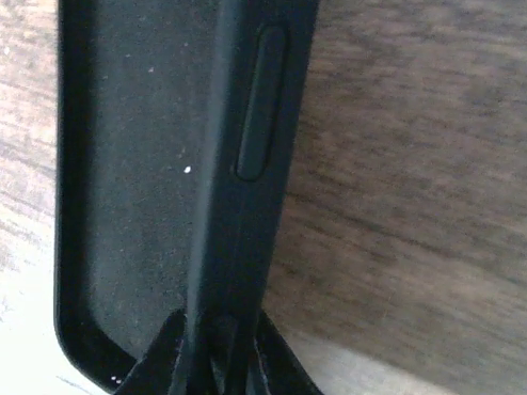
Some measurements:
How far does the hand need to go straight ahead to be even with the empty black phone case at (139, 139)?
0.029 meters
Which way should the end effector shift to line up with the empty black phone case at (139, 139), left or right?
left
